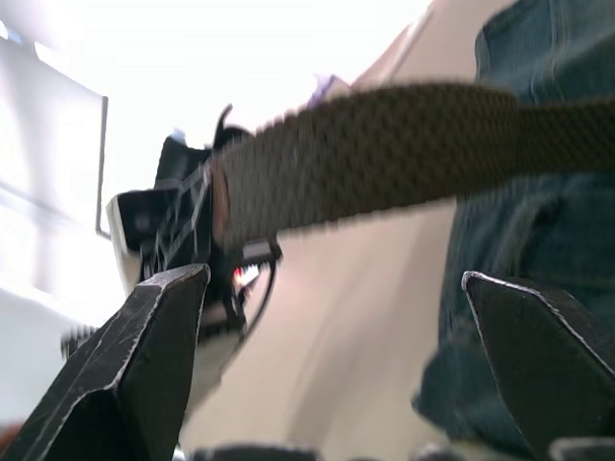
Can you tell how far the spot at pixel (588,336) is from the camera?
A: 0.21m
B: 0.14m
C: 0.06m
D: 0.10m
Answer:
C: 0.06m
What is the depth value of the spot at pixel (486,67)?
A: 0.18m
B: 0.33m
Answer:
B: 0.33m
How far away does the spot at pixel (540,340) sit from the point where this was shot?
A: 0.11m
B: 0.07m
Answer:
B: 0.07m
How much more distant from the viewpoint is the spot at pixel (304,420) than the spot at pixel (172,301)?
A: 0.22m
B: 0.37m
Answer:
A: 0.22m
